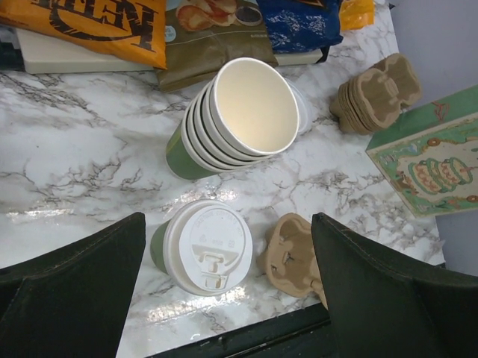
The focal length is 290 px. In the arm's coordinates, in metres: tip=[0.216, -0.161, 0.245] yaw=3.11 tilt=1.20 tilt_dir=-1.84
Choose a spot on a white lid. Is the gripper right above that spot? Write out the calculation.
White lid: at (306, 115)
Going straight down, the gripper lands at: (132, 242)
Offset right in the picture ≈ 0.226 m
Offset up in the picture ≈ 0.195 m
Picture right, in the arm's axes = (cos(yaw), sin(yaw)) = (cos(3.11), sin(3.11)) = (-1.000, 0.032)
Picture up, in the arm's axes = (-sin(yaw), cos(yaw)) = (-0.032, -1.000)
Move = offset right × picture right + offset up × picture up = 0.226 × (-1.000, 0.032) + 0.195 × (-0.032, -1.000) = (-0.232, -0.188) m
Target = tip + move = (0.216, -0.161) + (-0.232, -0.188) = (-0.016, -0.349) m
Length of the move = √((-0.232)² + (-0.188)²) = 0.299 m
Lined up (within 0.02 m)? 0.299 ≥ 0.02, so no
